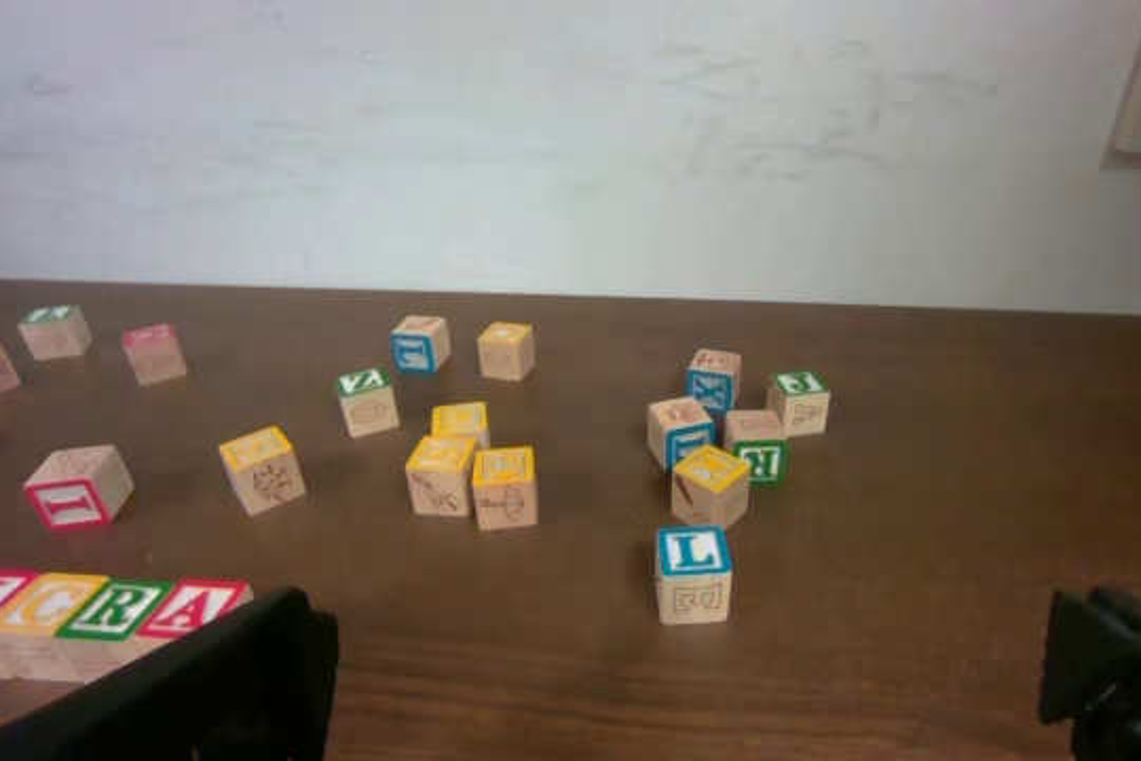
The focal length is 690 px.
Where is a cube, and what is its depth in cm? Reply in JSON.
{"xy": [694, 567], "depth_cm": 29.4}
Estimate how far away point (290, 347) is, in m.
0.53
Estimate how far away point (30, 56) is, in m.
0.55
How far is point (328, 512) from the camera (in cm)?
36.9
